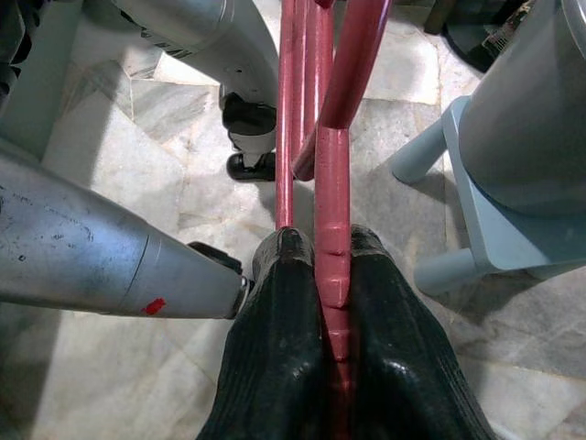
Please tell me whether the point at [364, 289] or the point at [512, 422] is farther from the camera. Use a full sentence.
Of the two, the point at [364, 289] and the point at [512, 422], the farther is the point at [512, 422].

Estimate the distance from the camera to the point at [489, 210]. Use a full sentence.
Looking through the camera, the point at [489, 210] is about 56.4 centimetres away.

Work out whether the point at [408, 55] or the point at [474, 111] is the more distant one. Use a full sentence.
Between the point at [408, 55] and the point at [474, 111], the object deeper in the scene is the point at [408, 55].

What depth does the camera see the point at [121, 379] at? Use a full sentence.
The point at [121, 379] appears at a camera distance of 76.8 centimetres.

